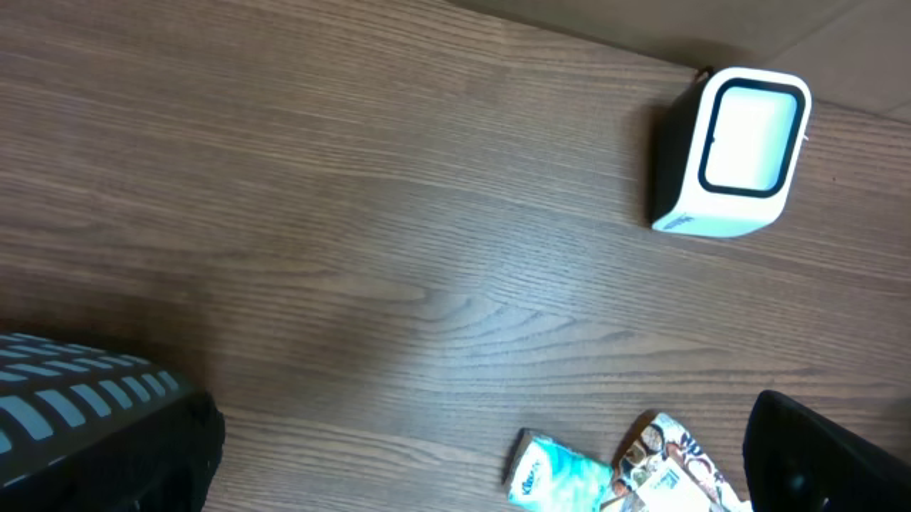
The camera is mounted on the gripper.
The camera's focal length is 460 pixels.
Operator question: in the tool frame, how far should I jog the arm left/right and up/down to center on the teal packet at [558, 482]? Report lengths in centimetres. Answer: It's 7.9 centimetres right and 24.5 centimetres down in the gripper's frame.
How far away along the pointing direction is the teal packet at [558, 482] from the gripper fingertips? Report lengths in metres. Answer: 0.175 metres.
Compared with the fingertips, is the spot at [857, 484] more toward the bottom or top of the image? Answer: The spot at [857, 484] is closer to the bottom edge than the fingertips.
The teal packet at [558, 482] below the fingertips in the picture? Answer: Yes.
